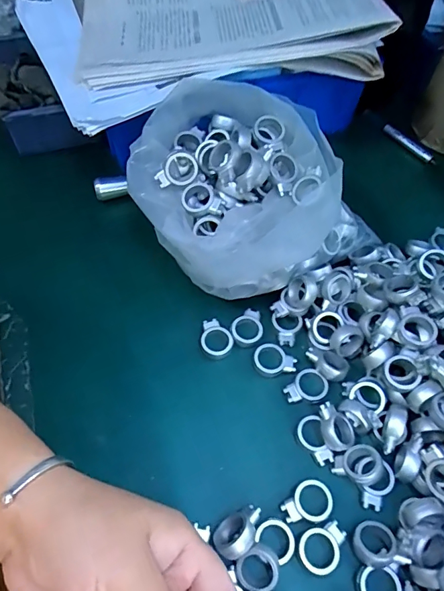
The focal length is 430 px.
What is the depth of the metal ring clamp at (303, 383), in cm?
33.1
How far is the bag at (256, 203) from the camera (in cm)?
35.8
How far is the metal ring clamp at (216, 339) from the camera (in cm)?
35.1
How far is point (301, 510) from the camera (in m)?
0.286
